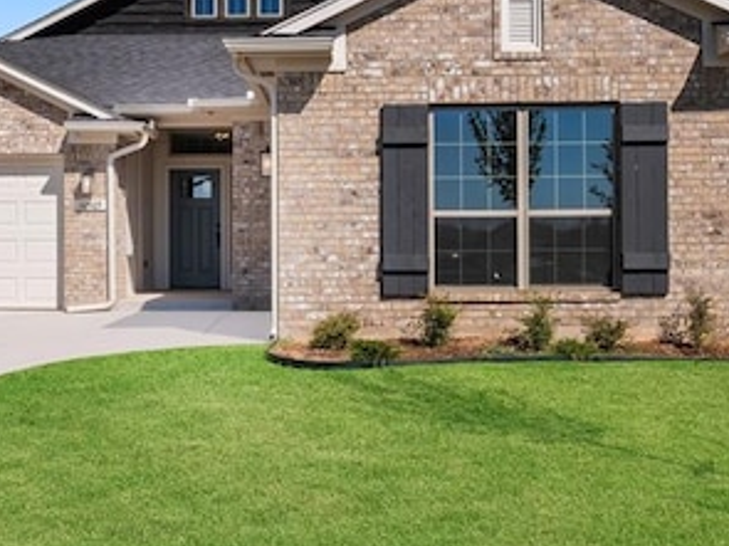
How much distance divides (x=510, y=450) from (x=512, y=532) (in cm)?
157

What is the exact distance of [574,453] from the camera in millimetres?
6255

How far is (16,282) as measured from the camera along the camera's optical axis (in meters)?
14.3

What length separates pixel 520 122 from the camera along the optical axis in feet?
33.6

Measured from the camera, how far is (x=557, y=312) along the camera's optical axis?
10.3 meters

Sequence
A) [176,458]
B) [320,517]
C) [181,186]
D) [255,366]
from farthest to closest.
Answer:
[181,186]
[255,366]
[176,458]
[320,517]

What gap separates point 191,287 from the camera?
58.0 ft

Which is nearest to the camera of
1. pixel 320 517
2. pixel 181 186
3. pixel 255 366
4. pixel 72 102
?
pixel 320 517

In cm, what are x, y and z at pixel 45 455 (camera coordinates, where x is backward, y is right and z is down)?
(-600, -222, 127)

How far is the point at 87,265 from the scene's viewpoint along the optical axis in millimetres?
14160

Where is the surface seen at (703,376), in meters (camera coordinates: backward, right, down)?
(-8.88, 3.30, 1.00)

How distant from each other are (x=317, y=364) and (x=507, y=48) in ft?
14.0

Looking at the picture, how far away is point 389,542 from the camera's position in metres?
4.56

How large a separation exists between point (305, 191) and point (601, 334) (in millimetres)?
3669

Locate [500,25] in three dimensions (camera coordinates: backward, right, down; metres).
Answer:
(-10.11, 1.56, -2.87)

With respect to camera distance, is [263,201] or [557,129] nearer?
[557,129]

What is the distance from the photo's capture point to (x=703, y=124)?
10305 millimetres

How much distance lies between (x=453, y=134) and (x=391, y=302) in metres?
2.10

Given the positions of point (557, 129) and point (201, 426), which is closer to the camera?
point (201, 426)

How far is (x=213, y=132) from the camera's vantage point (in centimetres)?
1655

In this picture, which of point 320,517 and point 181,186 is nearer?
point 320,517

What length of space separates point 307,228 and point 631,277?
376cm

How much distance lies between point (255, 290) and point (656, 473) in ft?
30.8
